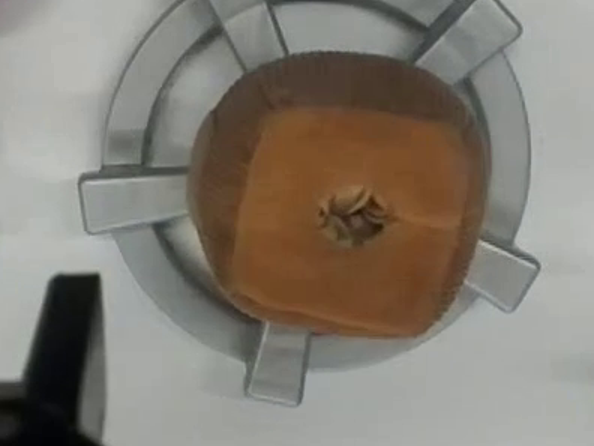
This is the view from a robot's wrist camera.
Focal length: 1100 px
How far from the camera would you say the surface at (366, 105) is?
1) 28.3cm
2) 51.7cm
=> 1
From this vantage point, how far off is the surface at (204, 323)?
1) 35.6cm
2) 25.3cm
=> 1
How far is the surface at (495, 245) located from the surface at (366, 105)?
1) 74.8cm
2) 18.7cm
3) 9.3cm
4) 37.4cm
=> 3
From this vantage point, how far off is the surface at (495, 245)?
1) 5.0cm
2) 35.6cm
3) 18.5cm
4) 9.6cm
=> 2
